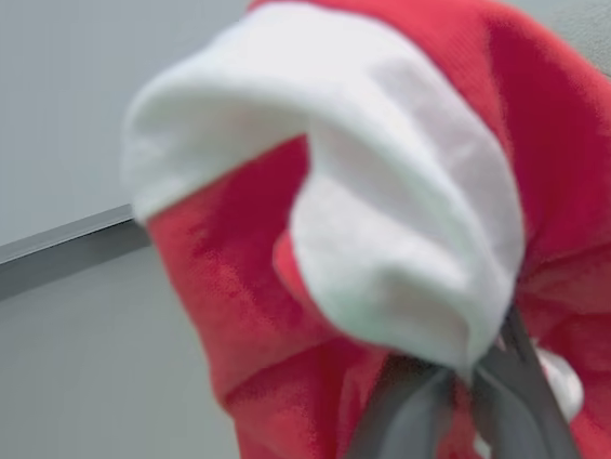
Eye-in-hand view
depth at the point at (132, 445):
51.3 cm.
Euclidean the point at (132, 445)–the point at (140, 327):
13.9 cm.
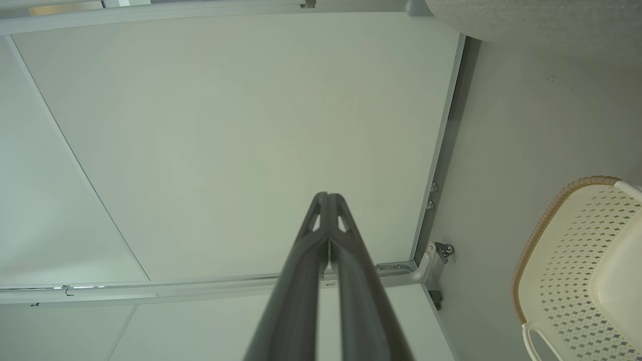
depth at the point at (412, 49):
65.9 cm.
Euclidean the point at (568, 31)–the point at (484, 105):
58.0 cm.
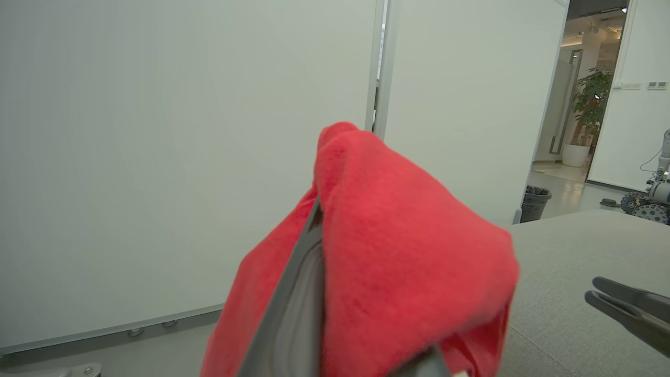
depth at the point at (137, 180):
57.5 cm.
Euclidean the point at (518, 221)–the point at (543, 350):
124.7 cm.
